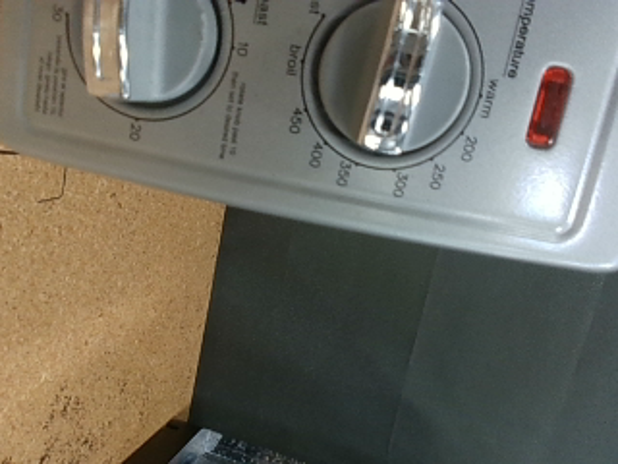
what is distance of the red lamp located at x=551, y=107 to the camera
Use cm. 14.4 cm.
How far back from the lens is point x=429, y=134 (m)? The camera is 0.139 m from point x=429, y=134.
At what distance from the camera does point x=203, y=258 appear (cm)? Estimated at 51.8 cm.
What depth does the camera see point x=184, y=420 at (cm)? About 56.6 cm from the camera.
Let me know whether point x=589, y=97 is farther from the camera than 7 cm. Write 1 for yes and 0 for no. 1
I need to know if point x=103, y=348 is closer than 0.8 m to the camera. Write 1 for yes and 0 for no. 1
